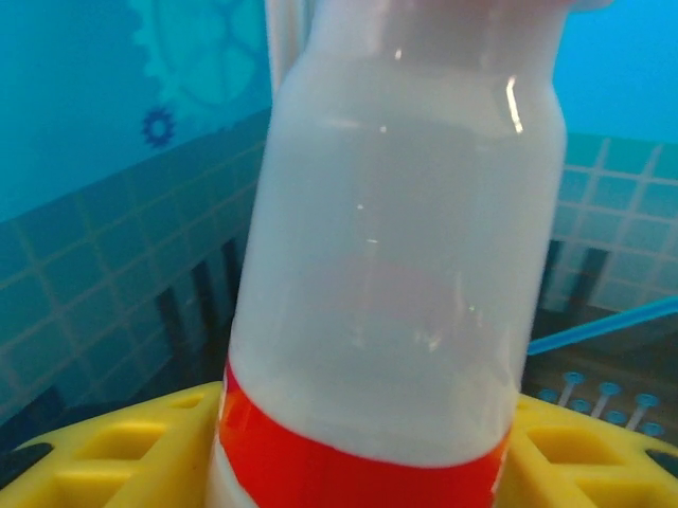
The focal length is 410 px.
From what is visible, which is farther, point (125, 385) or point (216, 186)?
point (216, 186)

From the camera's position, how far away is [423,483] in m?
0.062

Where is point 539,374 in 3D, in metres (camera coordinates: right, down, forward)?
(0.243, 0.146, 0.495)

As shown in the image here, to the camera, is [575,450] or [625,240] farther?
[625,240]

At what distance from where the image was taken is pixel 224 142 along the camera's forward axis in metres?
0.359

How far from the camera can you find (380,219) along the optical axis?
0.063 metres

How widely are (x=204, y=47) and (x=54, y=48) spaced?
0.384 ft

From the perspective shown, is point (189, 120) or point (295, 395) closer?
point (295, 395)

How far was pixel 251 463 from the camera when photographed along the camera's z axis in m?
0.065

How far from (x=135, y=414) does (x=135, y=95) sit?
0.255 metres

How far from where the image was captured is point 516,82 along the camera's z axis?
6.4cm

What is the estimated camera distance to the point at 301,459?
62 mm

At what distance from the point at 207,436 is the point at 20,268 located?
22.0 cm

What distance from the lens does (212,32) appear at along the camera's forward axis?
0.315 meters

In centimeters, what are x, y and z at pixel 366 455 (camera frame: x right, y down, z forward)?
(0.4, 3.0, 6.2)

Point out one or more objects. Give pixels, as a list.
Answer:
- clear plastic bottle [397,265]

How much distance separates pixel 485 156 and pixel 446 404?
0.129ft

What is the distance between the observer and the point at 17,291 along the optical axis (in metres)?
0.230
